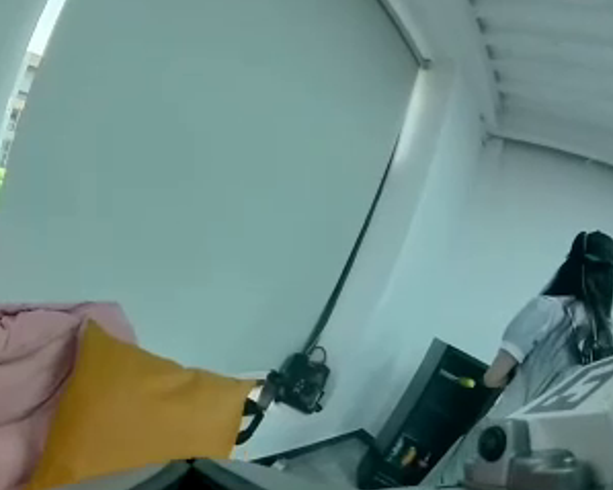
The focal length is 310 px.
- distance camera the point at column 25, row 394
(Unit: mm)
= 384
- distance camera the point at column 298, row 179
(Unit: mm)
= 1403
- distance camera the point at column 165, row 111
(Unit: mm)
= 850
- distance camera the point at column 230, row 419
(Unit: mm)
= 532
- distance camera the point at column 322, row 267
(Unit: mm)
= 1727
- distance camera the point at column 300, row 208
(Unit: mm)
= 1461
